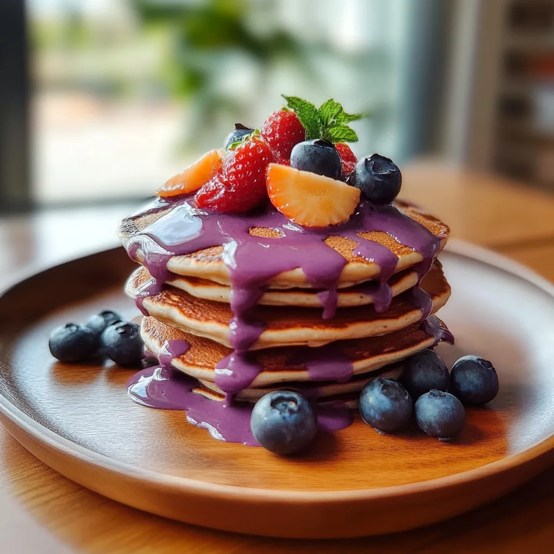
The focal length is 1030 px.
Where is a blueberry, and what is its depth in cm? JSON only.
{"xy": [283, 422], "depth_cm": 28.3}
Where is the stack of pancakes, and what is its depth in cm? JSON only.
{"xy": [290, 315], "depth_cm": 30.8}
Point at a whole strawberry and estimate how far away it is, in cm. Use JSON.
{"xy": [238, 179], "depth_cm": 31.2}
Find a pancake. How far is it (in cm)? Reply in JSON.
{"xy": [291, 277], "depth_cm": 29.4}
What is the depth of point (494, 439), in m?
0.29
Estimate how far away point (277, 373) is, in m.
0.30
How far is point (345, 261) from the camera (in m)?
0.30
